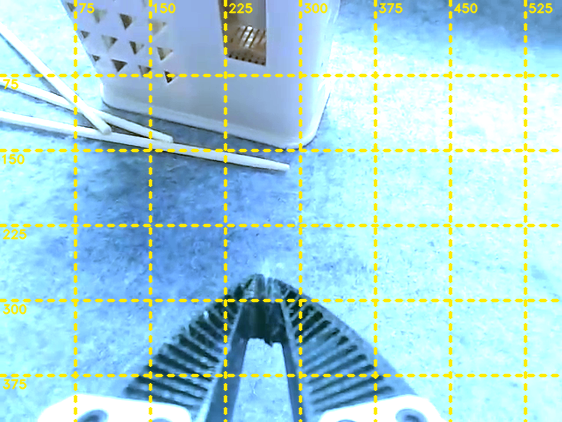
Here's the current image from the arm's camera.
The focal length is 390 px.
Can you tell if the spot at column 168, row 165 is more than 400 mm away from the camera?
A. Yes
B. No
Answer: B
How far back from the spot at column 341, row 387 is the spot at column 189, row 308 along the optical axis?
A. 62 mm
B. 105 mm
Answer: B
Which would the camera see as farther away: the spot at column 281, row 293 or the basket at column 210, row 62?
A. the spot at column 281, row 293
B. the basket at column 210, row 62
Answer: B
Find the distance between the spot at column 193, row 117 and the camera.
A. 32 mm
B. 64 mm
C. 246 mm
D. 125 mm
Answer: C
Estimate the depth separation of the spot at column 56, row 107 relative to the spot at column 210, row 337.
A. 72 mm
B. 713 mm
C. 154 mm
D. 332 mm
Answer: C
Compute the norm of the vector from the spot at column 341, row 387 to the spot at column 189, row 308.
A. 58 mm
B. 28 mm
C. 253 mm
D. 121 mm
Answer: D
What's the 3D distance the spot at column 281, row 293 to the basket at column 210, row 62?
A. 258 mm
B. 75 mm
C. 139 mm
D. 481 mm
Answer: C
